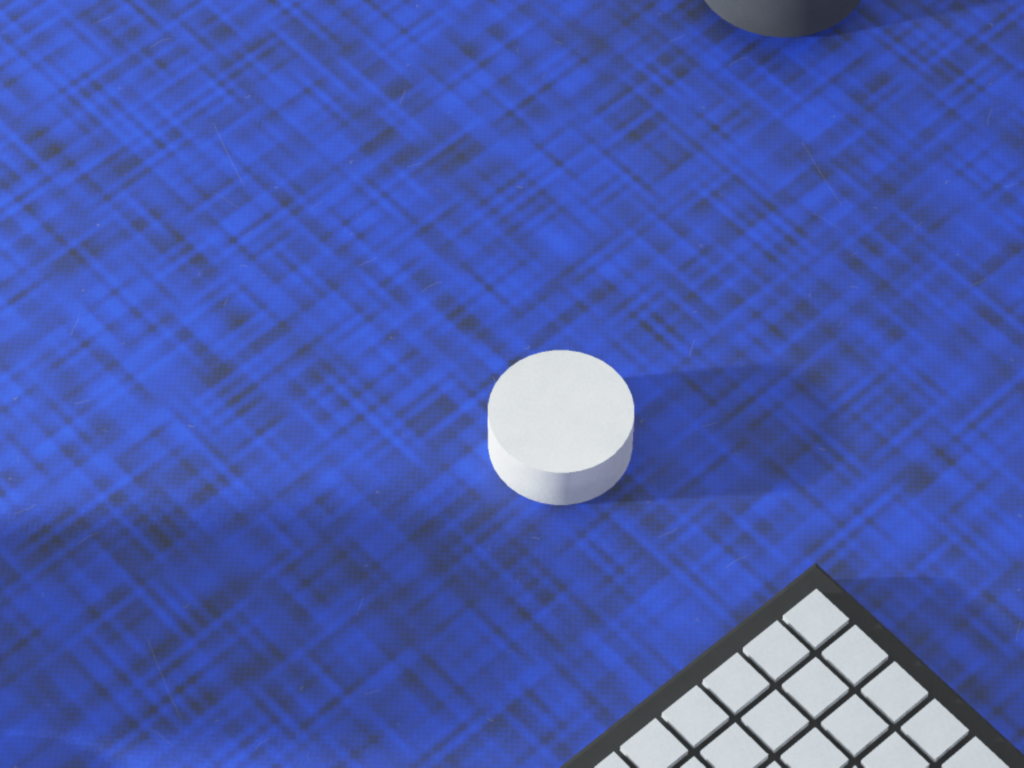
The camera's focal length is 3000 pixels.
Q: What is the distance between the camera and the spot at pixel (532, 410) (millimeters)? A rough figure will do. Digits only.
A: 1074
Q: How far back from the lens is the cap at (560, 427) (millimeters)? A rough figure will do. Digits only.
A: 1070
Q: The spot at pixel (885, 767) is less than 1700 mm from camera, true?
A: yep
